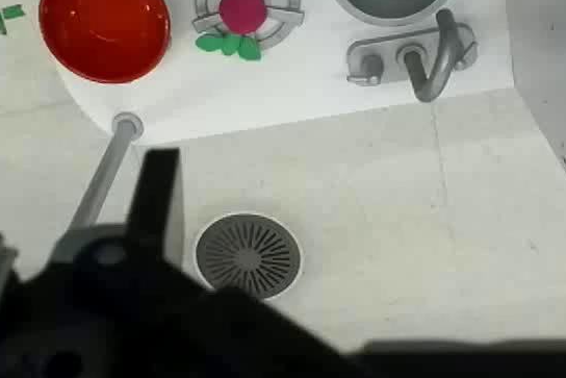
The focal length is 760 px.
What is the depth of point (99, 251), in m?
0.12
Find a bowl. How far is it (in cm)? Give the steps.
Location: (105, 22)
Endpoints: (39, 20), (170, 20)
Apparent size = 170 - 39 = 131 px
Real size ~ 15.7 cm
Distance from the camera = focal length * real size / apparent size = 760 * 15.7 / 131 = 91.1 cm
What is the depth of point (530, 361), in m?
0.10
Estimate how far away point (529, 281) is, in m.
1.58
